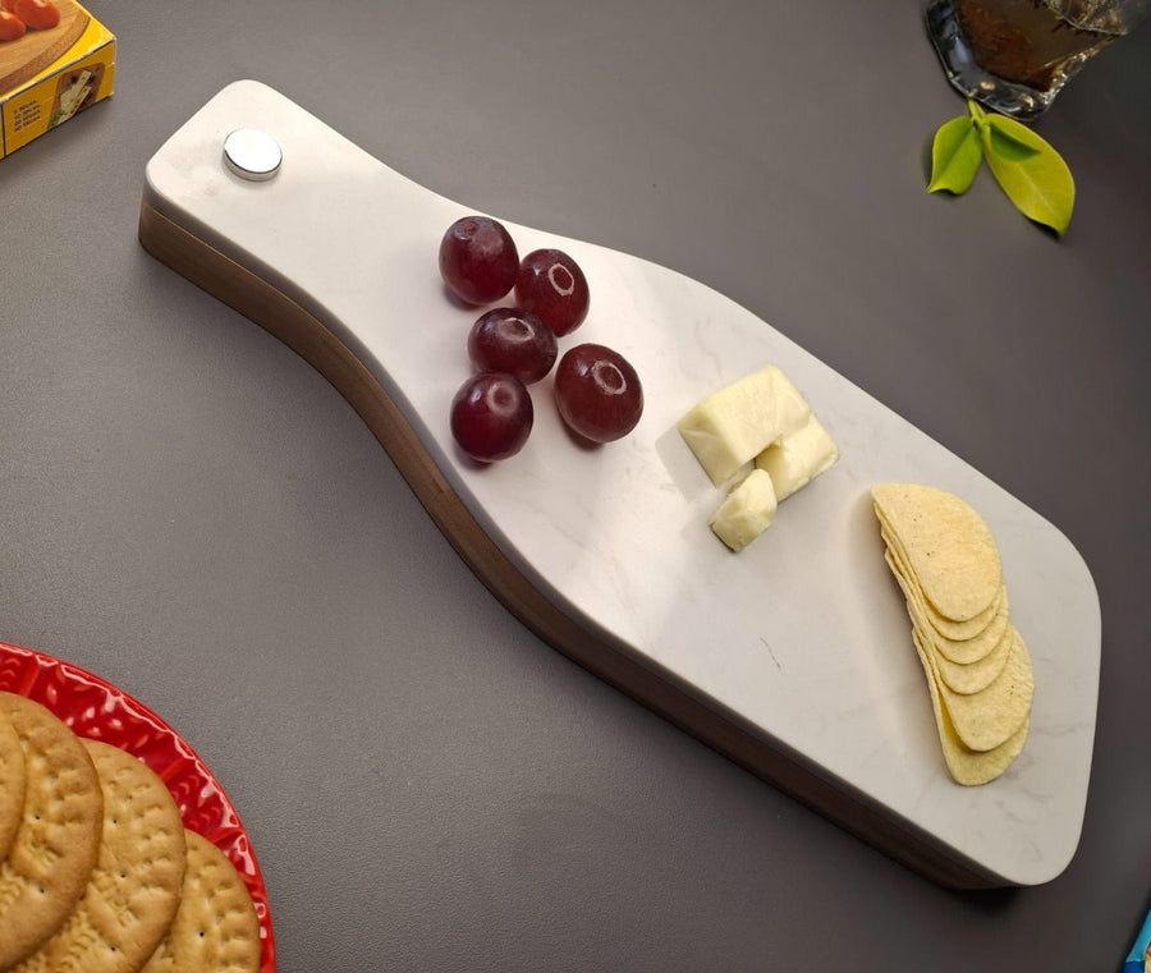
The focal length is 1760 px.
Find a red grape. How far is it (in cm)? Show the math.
Position in the image: (597, 393)
Endpoints: (573, 348), (620, 436)
Apparent size = √((620 − 573)² + (436 − 348)²) = 100 px
Real size ≈ 2.7 cm
Depth = focal length × real size ÷ apparent size = 1760 × 2.7 ÷ 100 = 47.5 cm
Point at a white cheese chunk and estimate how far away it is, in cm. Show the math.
Position in the image: (743, 421)
Endpoints: (695, 453), (796, 388)
Apparent size = √((796 − 695)² + (453 − 388)²) = 120 px
Real size ≈ 3.4 cm
Depth = focal length × real size ÷ apparent size = 1760 × 3.4 ÷ 120 = 49.9 cm
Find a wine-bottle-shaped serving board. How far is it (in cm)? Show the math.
Position in the image: (646, 495)
Endpoints: (170, 142), (1076, 817)
Apparent size = √((1076 − 170)² + (817 − 142)²) = 1130 px
Real size ≈ 31.2 cm
Depth = focal length × real size ÷ apparent size = 1760 × 31.2 ÷ 1130 = 48.6 cm
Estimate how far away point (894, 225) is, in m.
0.63
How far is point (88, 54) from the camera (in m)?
0.48
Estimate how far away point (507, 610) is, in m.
0.48
